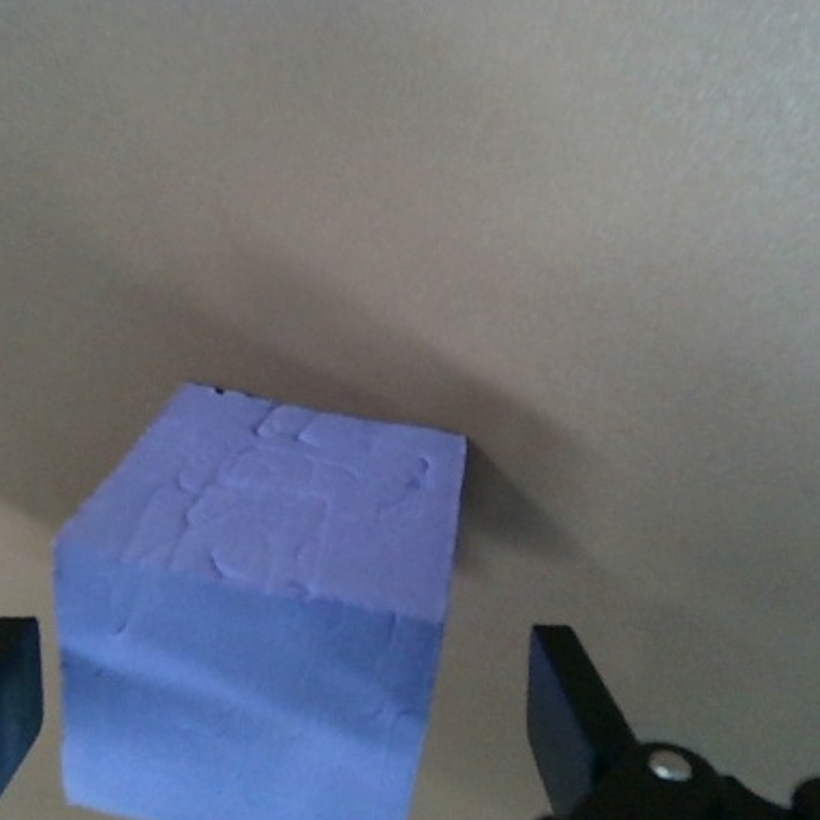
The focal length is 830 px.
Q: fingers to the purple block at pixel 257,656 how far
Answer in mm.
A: 45 millimetres
